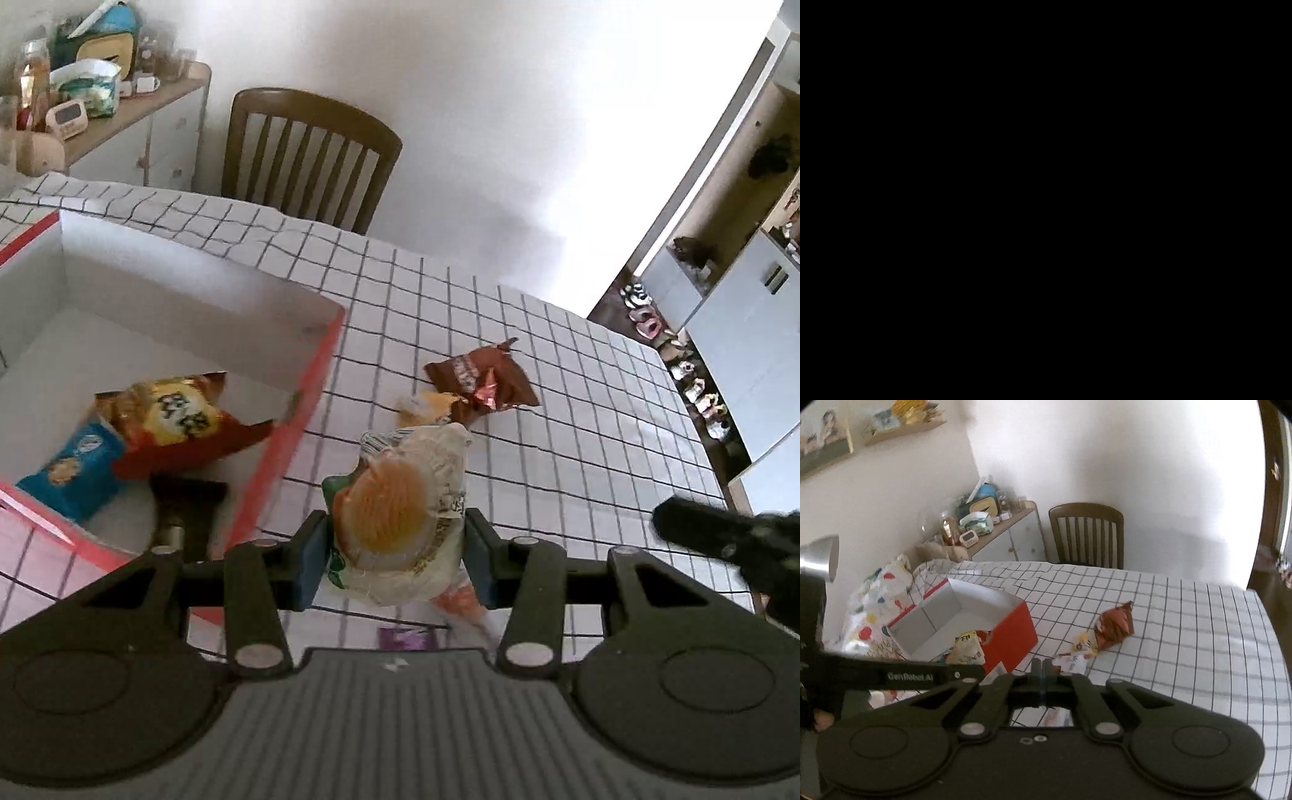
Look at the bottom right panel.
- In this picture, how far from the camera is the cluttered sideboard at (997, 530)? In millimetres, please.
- 1014 millimetres
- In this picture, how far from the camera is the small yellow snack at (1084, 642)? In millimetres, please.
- 390 millimetres
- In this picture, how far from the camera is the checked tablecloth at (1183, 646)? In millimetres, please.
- 364 millimetres
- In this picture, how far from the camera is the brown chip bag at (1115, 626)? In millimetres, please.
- 380 millimetres
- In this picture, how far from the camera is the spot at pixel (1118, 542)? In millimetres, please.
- 1021 millimetres
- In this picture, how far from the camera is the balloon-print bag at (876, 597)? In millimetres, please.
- 603 millimetres
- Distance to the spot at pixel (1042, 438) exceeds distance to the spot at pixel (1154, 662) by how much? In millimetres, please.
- 575 millimetres
